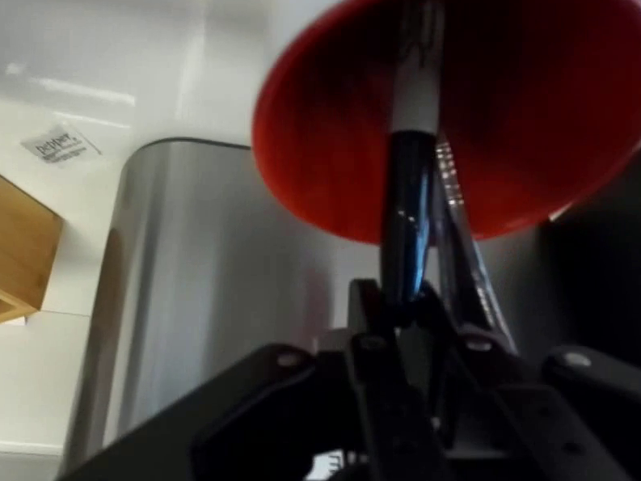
depth at the surface at (488, 191) = 18 cm
spatial distance the surface at (6, 152) to the surface at (491, 103) = 24 cm
the surface at (190, 279) z-depth = 25 cm
the surface at (10, 40) or the surface at (548, 341) in front = The surface at (10, 40)
the surface at (366, 117) z distance from camera = 18 cm
estimated 3D distance, the surface at (548, 341) to the surface at (366, 117) = 16 cm
viewer distance to the surface at (491, 103) = 18 cm
